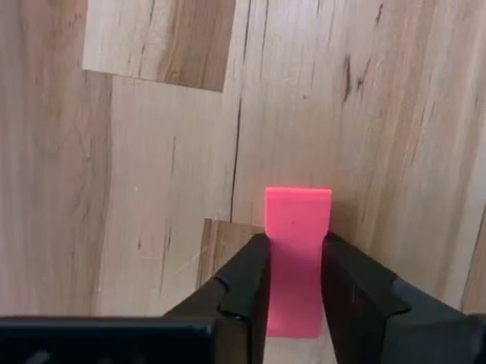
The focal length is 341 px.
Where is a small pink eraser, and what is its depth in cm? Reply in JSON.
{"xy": [297, 236], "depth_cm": 9.8}
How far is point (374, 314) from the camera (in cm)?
6.5
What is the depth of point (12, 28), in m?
0.104
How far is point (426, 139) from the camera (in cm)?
10.7
